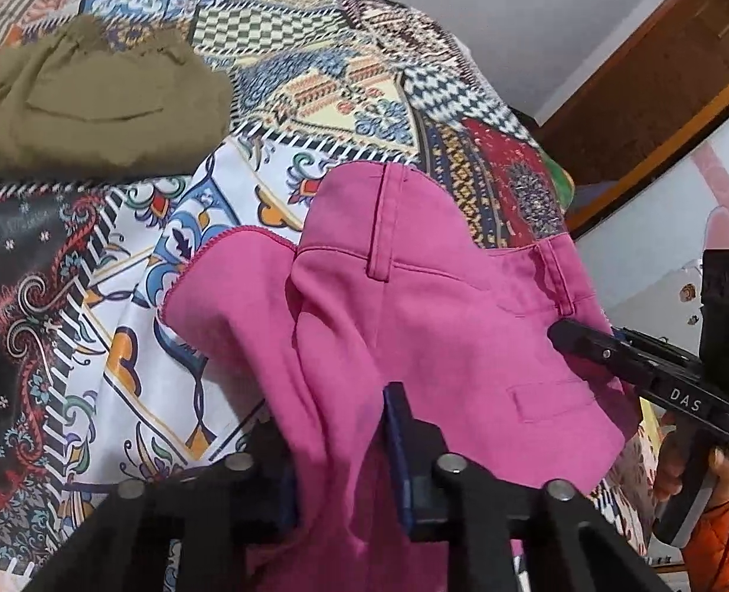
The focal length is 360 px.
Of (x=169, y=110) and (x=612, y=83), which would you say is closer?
(x=169, y=110)

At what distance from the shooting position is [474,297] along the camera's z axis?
14.8 centimetres

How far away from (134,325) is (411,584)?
0.475ft

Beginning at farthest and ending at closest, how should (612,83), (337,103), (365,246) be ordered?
1. (612,83)
2. (337,103)
3. (365,246)

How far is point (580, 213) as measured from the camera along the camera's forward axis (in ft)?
4.10

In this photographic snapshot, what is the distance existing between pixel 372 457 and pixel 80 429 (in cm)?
13.8

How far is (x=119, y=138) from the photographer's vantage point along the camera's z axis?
18.7cm

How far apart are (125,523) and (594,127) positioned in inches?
91.75

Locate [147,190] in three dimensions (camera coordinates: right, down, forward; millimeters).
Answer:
(-131, -65, 185)

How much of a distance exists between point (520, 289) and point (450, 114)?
24.0 cm

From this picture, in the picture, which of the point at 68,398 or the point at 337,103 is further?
the point at 337,103

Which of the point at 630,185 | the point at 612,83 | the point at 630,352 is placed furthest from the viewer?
the point at 612,83

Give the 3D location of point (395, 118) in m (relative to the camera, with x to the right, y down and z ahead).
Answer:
(0.027, -0.148, 0.277)

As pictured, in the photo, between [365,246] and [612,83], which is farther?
[612,83]

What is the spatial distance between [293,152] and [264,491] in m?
0.22

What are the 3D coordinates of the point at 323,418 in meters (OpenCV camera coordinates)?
(-0.011, 0.032, 0.091)

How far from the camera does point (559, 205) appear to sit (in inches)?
16.41

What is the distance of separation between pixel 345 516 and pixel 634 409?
19.2 cm

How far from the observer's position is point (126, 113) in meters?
0.20

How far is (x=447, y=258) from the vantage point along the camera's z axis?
0.14 m

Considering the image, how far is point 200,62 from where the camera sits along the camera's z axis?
0.26 m

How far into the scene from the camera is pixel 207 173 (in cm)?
19.0

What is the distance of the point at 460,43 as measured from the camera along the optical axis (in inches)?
20.96
